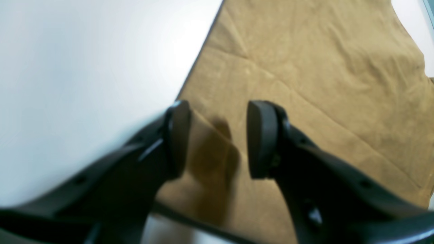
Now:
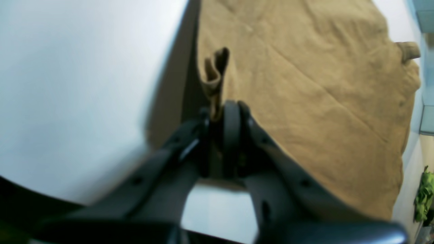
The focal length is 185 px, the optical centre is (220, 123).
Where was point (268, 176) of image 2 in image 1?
on the gripper
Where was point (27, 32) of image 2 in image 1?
out of view
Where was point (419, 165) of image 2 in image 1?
out of view
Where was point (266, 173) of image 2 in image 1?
on the gripper
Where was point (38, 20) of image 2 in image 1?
out of view
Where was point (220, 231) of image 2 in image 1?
out of view
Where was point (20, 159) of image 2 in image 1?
out of view
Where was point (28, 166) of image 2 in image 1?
out of view
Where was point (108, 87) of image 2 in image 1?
out of view
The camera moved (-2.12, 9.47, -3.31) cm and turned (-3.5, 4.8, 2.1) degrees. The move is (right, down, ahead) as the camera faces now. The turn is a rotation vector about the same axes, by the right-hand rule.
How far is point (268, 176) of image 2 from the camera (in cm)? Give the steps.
Same point in image 1: it moves with the camera, so can't triangulate
Depth by eye ≈ 7.6 cm
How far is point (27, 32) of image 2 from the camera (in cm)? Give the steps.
Same point in image 1: out of view, so can't triangulate
Depth by eye ≈ 9.7 cm
